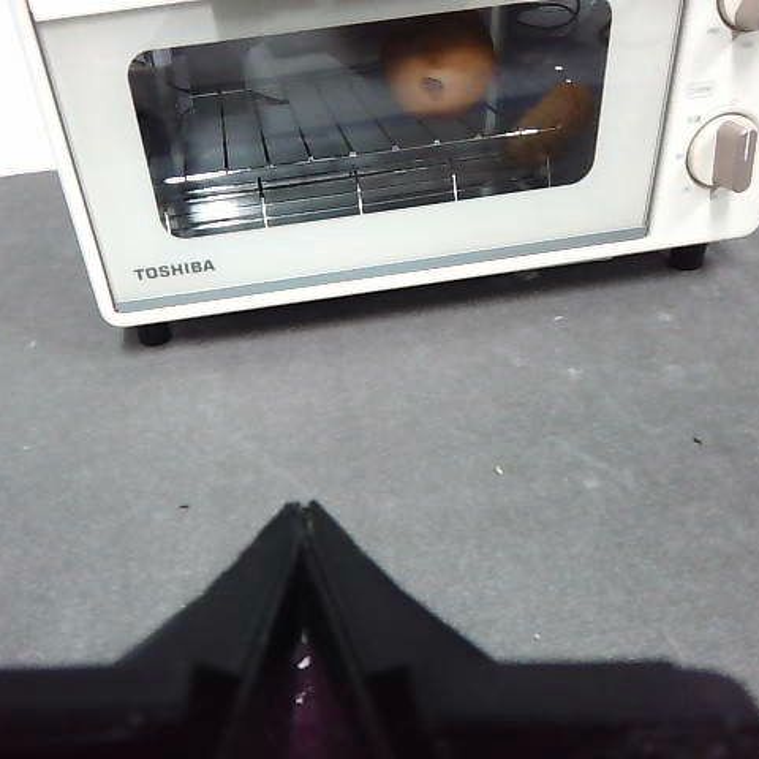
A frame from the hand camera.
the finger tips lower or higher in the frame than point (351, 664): Higher.
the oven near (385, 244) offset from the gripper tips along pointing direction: 28.0 centimetres.
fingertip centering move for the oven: Right 4.4 centimetres and up 0.5 centimetres.
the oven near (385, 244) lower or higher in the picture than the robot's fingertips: Higher.
